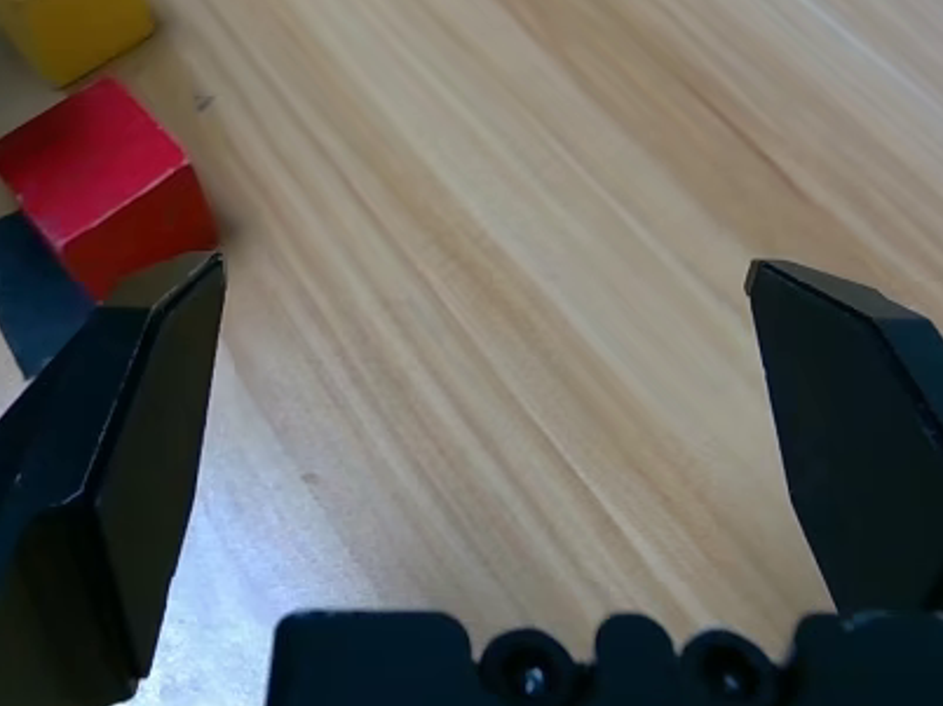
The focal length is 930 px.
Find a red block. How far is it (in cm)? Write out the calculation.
Pixel: (102, 179)
Edges: (44, 237), (177, 145)
Size in the image = √((177 - 44)² + (237 - 145)²) = 162 px
Actual size ≈ 3.9 cm
Distance = focal length · actual size / size in the image = 930 · 3.9 / 162 = 22.4 cm
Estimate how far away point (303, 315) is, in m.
0.256
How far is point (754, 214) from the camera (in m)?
0.271
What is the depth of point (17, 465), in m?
0.082
